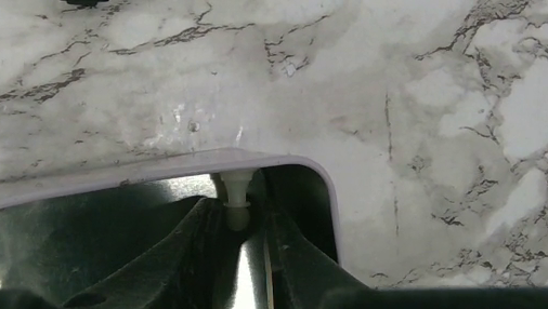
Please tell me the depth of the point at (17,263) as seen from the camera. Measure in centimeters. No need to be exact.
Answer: 13 cm
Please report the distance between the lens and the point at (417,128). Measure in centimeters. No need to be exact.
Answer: 19 cm
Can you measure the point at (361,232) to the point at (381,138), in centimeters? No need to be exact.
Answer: 4 cm
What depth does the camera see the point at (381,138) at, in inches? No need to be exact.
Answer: 7 in
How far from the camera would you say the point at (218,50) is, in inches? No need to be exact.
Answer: 6 in
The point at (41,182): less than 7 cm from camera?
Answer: no
